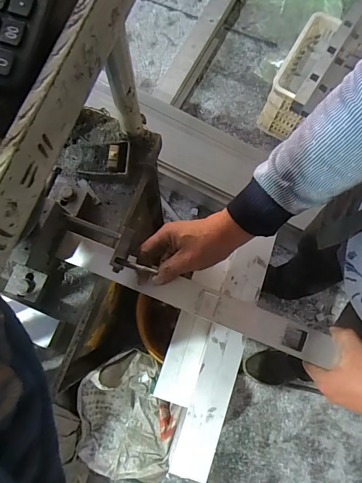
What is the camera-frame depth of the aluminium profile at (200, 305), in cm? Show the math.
Edges: (60, 241), (337, 355)
Real size across the line of sight ≈ 39.0 cm
Size in pixels = √((337 - 60)² + (355 - 241)²) = 300 px
Focal length ≈ 350 px
Distance = focal length × real size / size in pixels = 350 × 39.0 / 300 = 45.5 cm
